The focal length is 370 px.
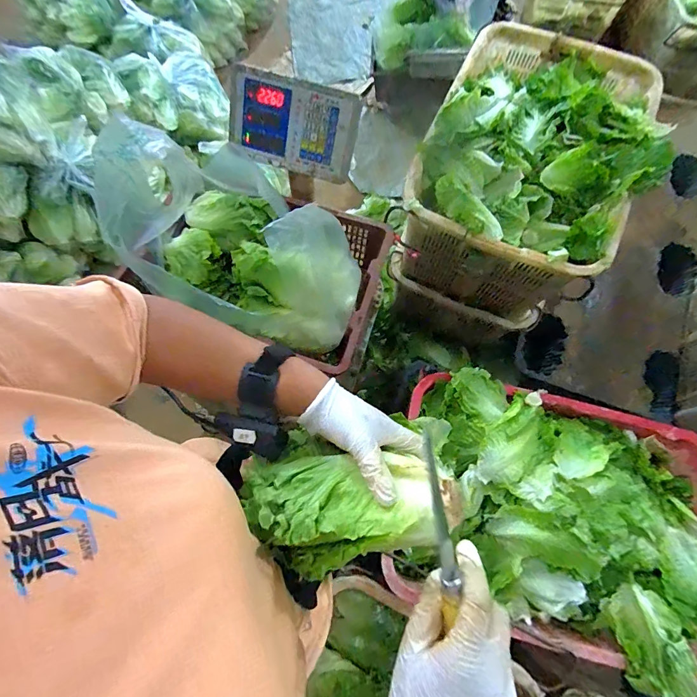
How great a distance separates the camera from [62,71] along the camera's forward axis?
1.173 metres

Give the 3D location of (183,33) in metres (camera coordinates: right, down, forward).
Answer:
(-0.724, -1.383, 1.608)

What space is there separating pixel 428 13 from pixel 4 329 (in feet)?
6.444

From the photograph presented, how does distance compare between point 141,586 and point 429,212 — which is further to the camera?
point 429,212

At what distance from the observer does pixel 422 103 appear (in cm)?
171.3

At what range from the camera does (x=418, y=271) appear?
1.083 m

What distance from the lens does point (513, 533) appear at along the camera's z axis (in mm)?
697

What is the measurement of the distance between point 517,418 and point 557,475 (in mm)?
132

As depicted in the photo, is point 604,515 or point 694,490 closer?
point 604,515

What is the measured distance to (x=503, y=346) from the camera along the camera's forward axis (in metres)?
1.220

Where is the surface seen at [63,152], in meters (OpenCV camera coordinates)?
(-0.842, -0.578, 1.080)

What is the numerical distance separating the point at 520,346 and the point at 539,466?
0.552 meters

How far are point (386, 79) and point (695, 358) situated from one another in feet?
5.526

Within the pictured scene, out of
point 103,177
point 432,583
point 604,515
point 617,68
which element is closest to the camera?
point 432,583

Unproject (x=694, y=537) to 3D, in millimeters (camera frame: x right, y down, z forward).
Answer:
(721, 394, 763)

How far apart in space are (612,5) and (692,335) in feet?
5.143

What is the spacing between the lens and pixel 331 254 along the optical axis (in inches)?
24.76

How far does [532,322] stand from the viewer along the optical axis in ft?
3.503

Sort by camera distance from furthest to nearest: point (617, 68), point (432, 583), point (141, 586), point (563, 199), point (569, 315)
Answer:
point (569, 315) → point (617, 68) → point (563, 199) → point (432, 583) → point (141, 586)

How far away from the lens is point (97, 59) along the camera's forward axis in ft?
4.095

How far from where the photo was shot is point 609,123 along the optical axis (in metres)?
0.812

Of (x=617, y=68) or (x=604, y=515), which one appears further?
(x=617, y=68)

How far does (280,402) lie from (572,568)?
2.140 feet
